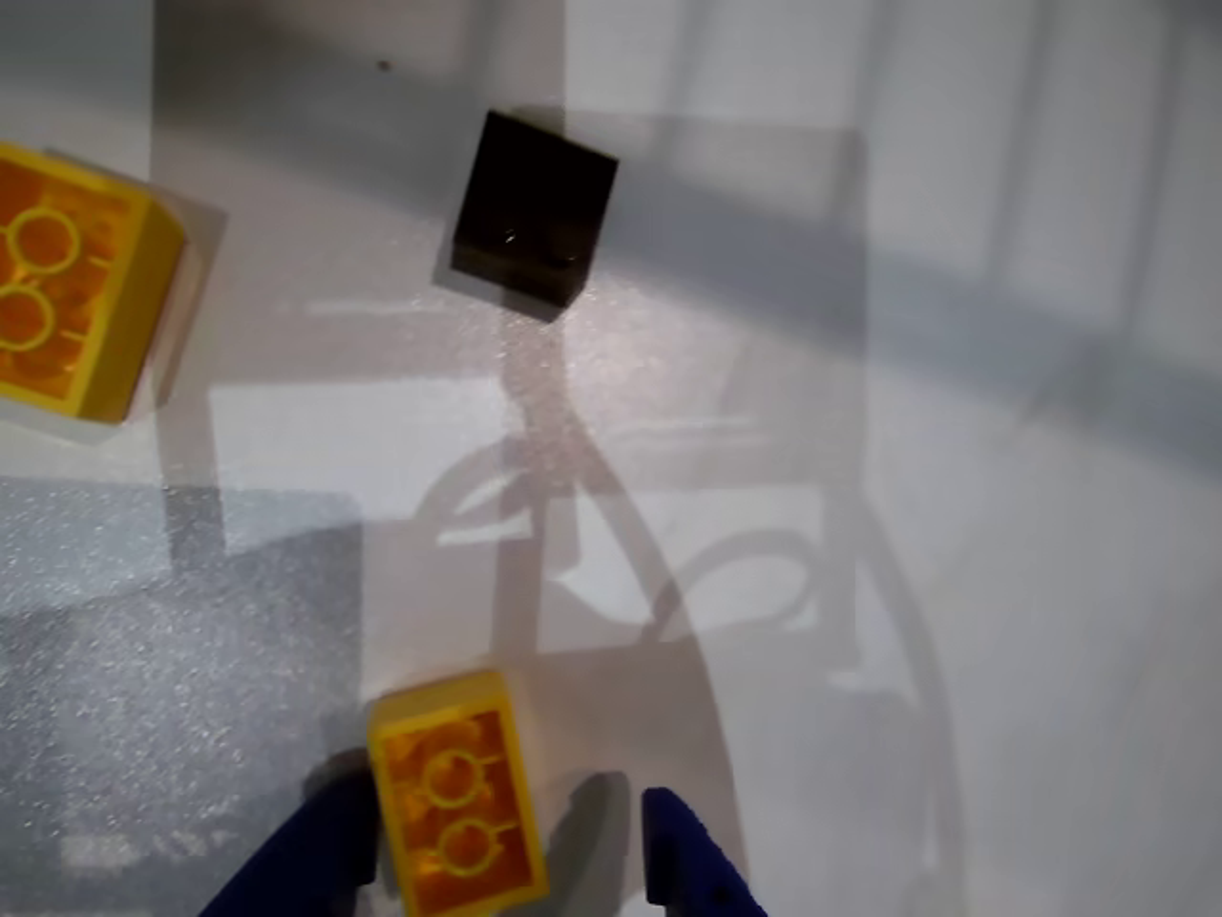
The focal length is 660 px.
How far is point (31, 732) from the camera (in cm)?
8.7
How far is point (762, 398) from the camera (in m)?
0.106
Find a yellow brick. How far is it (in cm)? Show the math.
Location: (455, 793)
Opposite edges: (383, 814), (525, 785)
Span in the image = √((525 − 383)² + (814 − 785)²) = 145 px
Real span ≈ 1.8 cm
Distance = focal length × real span / span in the image = 660 × 1.8 / 145 = 8.2 cm
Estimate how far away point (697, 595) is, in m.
0.105
